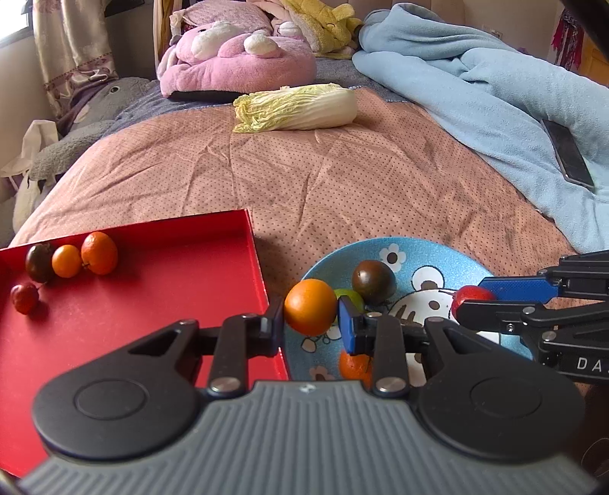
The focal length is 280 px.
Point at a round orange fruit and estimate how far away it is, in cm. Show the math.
Position in the image: (310, 307)
Edge pixels: (295, 330), (326, 283)
Span in pixels = sqrt((326 - 295)^2 + (330 - 283)^2) = 56 px
True span: about 3.0 cm
Distance from the camera = focal length * true span / span in pixels = 280 * 3.0 / 56 = 15.0 cm
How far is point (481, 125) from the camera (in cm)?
39.3
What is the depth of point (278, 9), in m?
0.93
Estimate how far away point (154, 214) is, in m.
0.29
